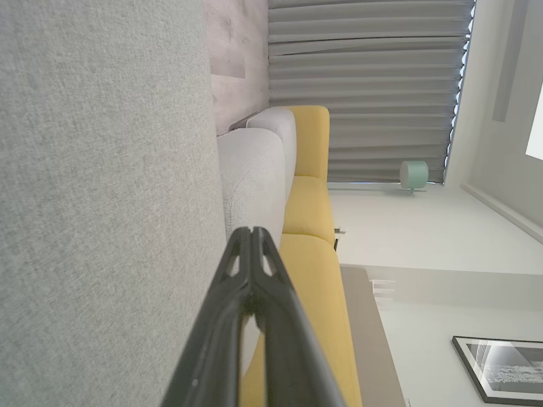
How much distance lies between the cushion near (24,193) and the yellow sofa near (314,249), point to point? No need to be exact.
1.6 metres
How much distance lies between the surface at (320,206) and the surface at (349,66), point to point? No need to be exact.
1.9 metres
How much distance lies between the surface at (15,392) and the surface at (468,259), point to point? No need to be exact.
2.5 metres
